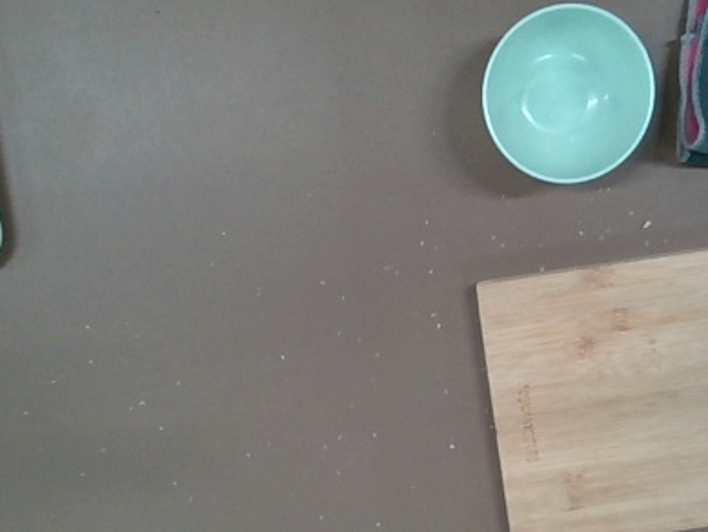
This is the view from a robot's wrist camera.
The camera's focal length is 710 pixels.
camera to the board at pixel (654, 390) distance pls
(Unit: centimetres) Maybe 54.5 centimetres.
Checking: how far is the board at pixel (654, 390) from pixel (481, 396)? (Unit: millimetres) Straight line: 142 millimetres.
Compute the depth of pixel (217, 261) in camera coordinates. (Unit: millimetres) Approximately 586 millimetres.
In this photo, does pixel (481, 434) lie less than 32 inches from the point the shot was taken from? yes
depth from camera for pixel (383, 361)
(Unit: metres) About 0.582 metres from the camera.
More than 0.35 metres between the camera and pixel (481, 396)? yes
